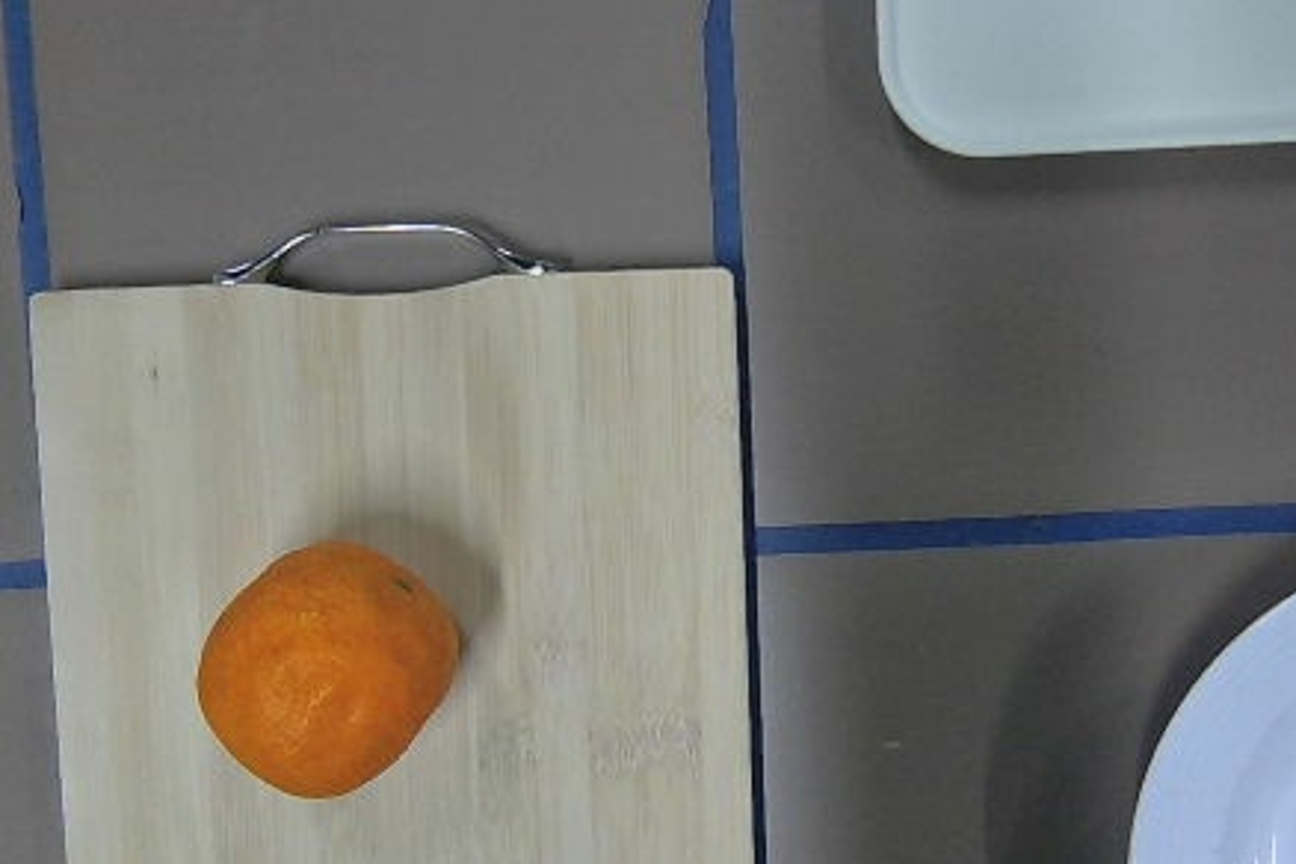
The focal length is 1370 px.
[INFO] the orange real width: 0.072 m
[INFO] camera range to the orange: 0.419 m
